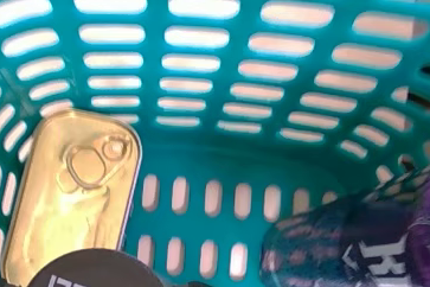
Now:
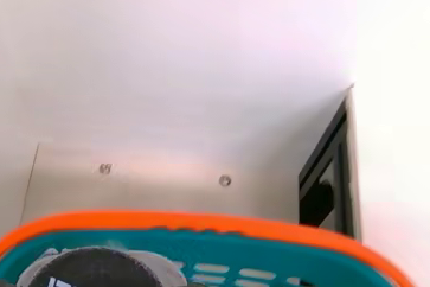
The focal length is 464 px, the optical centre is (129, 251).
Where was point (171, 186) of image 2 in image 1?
out of view
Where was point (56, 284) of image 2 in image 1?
moved
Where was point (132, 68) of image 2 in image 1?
out of view
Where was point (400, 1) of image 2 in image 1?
out of view
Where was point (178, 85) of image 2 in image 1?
out of view
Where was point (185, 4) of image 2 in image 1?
out of view
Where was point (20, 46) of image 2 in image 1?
out of view
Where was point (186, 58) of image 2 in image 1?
out of view
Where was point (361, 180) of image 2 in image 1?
out of view
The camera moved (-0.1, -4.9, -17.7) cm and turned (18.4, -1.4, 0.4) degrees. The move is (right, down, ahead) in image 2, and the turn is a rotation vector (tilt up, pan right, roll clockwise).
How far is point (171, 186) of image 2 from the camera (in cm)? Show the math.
Same point in image 1: out of view, so can't triangulate
Depth ≈ 53.4 cm
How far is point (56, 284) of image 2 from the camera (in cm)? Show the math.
Same point in image 1: it moved, so can't triangulate
Depth ≈ 11.4 cm
